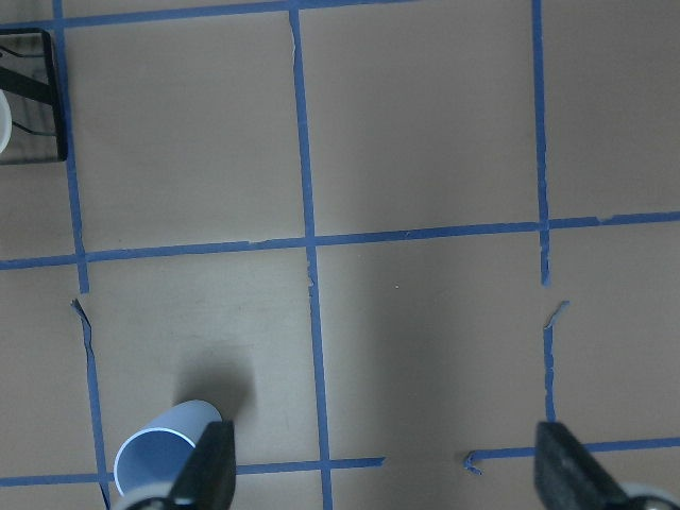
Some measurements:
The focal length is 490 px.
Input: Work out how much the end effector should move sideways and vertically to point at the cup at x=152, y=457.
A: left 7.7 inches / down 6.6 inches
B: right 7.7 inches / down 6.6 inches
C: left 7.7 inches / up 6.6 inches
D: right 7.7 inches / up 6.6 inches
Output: A
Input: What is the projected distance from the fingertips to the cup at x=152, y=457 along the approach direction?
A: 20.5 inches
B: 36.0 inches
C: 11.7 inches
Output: C
